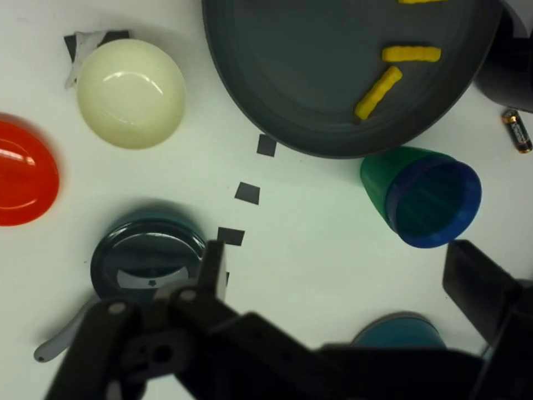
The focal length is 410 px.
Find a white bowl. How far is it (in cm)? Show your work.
Location: (131, 94)
Edges: (130, 38), (130, 149)
Apparent span = 149 - 38 = 111 px
Real span ~ 8.6 cm
Depth = focal length * real span / apparent span = 410 * 8.6 / 111 = 31.8 cm
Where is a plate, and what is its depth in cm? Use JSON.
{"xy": [297, 72], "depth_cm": 36.4}
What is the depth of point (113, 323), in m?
0.102
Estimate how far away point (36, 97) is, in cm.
33.8
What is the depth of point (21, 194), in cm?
35.8
